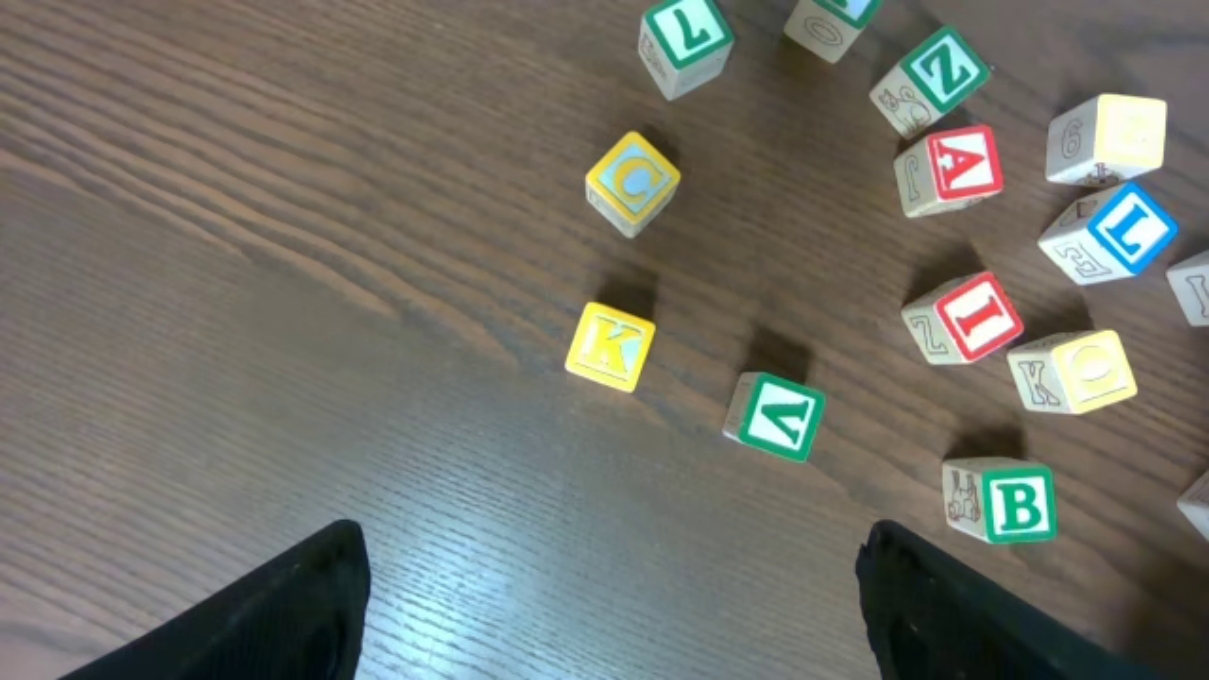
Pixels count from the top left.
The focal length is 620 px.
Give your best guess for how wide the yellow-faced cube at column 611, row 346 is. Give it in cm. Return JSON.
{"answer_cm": 3.0}
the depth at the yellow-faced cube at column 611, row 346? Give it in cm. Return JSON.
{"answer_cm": 25.1}
